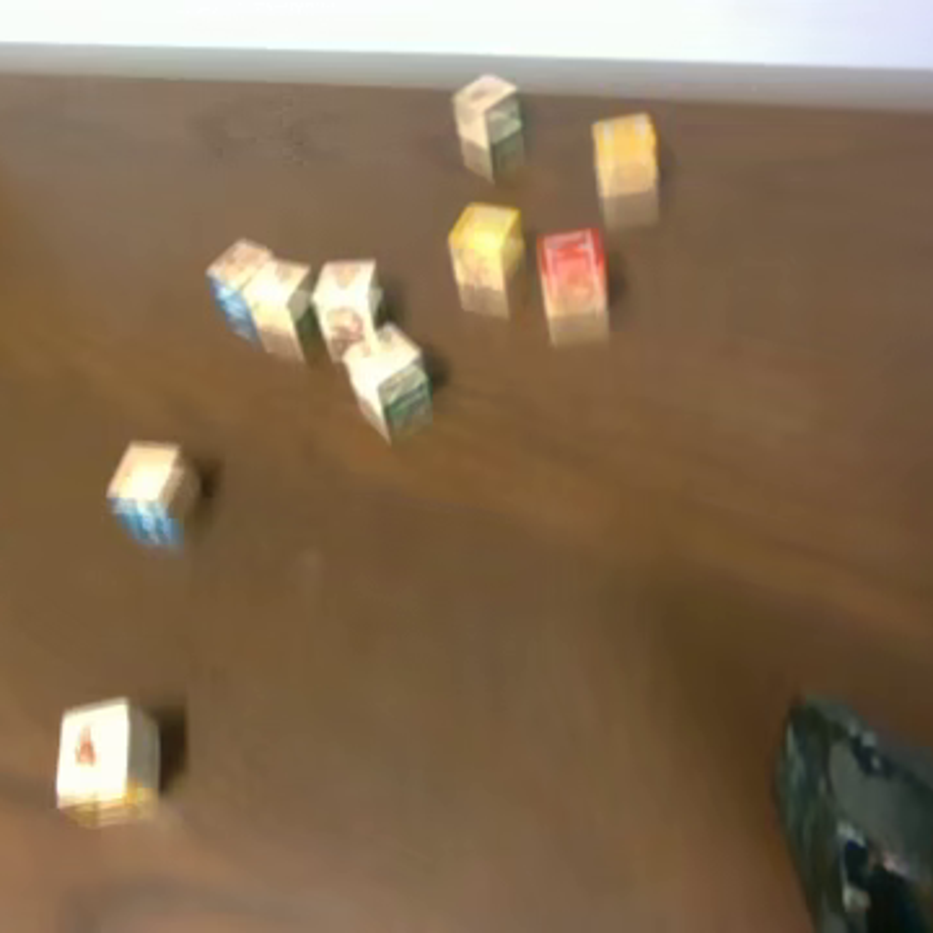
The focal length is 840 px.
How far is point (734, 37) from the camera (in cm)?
49.5
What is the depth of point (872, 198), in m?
0.420
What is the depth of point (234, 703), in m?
0.354
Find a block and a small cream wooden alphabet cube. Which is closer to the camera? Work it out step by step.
Block: at (110, 734), depth ≈ 32.6 cm
Small cream wooden alphabet cube: at (278, 294), depth ≈ 45.2 cm
Compare the depths: 32.6 < 45.2
Closer: block
